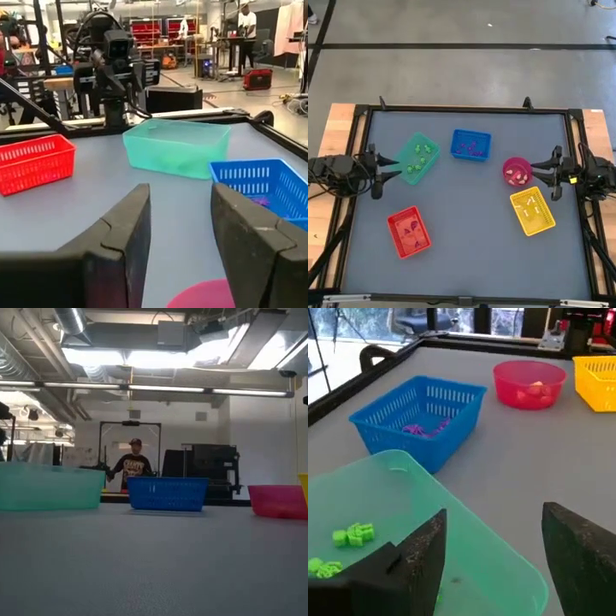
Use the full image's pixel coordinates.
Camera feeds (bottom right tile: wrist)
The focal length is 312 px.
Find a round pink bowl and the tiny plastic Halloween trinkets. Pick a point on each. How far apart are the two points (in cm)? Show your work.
Round pink bowl: pixel (510, 389), depth ~ 47.4 cm
Tiny plastic Halloween trinkets: pixel (351, 535), depth ~ 26.4 cm
Gap across the image ~ 24.3 cm
Depth gap = 47.4 - 26.4 = 21.0 cm
Distance = sqrt(gap across the image**2 + depth gap**2) = sqrt(24.3**2 + 21.0**2) = 32.1 cm
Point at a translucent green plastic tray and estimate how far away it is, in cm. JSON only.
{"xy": [407, 462], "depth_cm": 27.0}
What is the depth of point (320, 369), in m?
2.865
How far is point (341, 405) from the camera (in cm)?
50.2
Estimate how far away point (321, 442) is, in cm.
41.0
